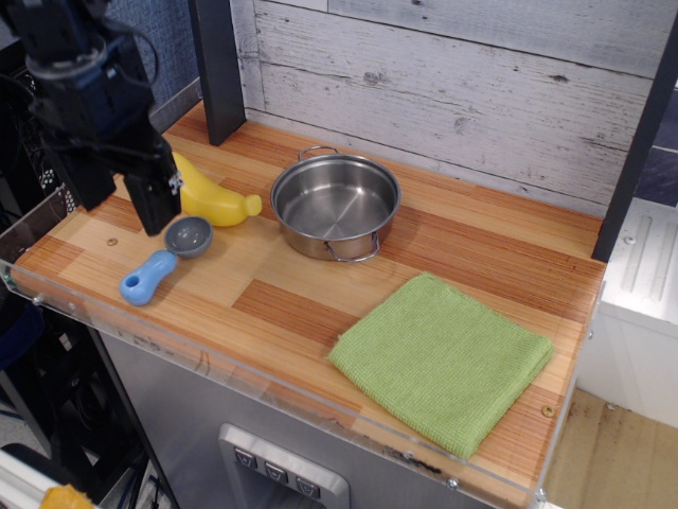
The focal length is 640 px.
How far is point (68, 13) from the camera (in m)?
0.303
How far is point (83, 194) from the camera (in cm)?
40.4
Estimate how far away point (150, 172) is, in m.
0.353
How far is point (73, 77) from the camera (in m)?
0.318
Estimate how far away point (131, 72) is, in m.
0.352
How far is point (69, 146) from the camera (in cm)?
38.3
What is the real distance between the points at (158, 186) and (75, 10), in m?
0.098
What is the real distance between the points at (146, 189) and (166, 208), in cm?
3.5
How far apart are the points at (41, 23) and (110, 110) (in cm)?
5.6
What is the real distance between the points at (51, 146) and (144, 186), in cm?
7.1
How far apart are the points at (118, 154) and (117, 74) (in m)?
0.047
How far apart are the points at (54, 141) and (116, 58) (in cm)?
7.2
